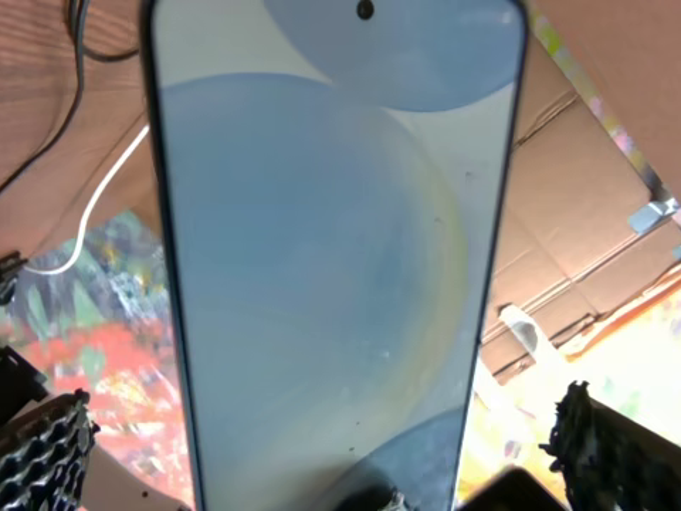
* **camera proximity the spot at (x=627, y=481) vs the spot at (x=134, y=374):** the spot at (x=627, y=481)
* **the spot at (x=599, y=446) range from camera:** 7.6 cm
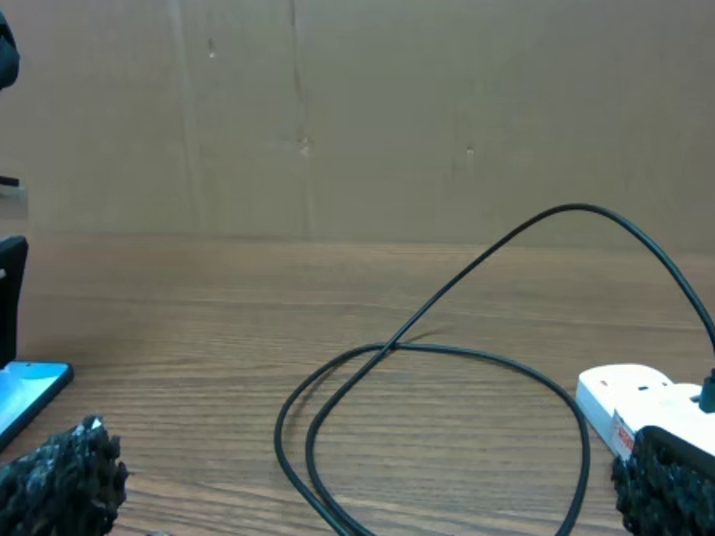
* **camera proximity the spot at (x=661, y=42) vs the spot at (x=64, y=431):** the spot at (x=64, y=431)
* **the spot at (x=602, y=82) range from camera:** 52.4 cm
